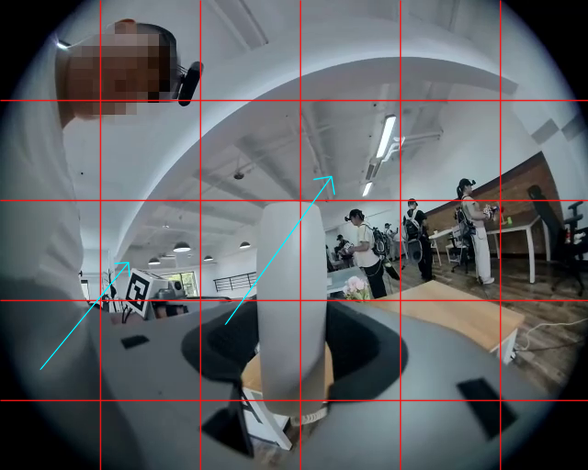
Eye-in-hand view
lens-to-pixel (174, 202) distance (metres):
3.4
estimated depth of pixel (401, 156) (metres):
3.1
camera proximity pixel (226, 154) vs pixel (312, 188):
pixel (226, 154)
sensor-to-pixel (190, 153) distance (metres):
0.9
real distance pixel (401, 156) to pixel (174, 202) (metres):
6.9
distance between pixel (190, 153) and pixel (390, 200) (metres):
6.9
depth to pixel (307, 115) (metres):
2.0
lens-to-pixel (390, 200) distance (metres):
5.4
